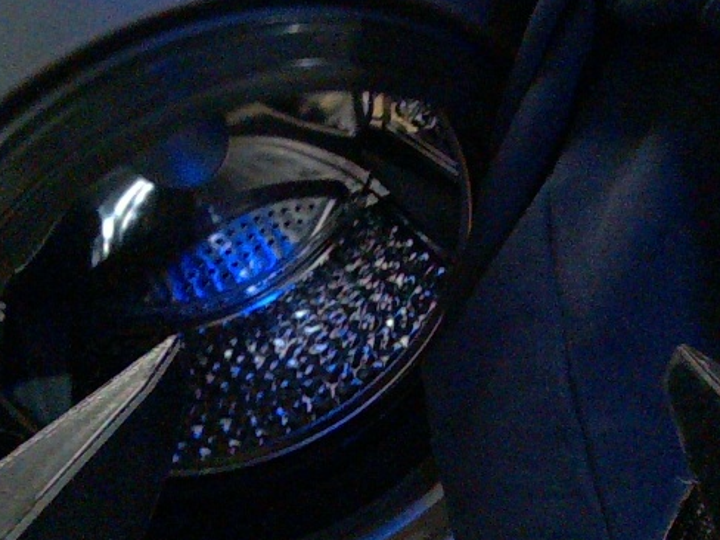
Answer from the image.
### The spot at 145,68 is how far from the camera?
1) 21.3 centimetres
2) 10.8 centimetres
1

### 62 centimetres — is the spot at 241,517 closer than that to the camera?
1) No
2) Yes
2

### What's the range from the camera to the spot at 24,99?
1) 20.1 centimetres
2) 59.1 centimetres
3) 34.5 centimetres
1

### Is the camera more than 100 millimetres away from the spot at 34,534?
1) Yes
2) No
2

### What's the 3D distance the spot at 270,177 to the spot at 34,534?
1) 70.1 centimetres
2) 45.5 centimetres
1

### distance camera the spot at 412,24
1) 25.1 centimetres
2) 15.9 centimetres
1

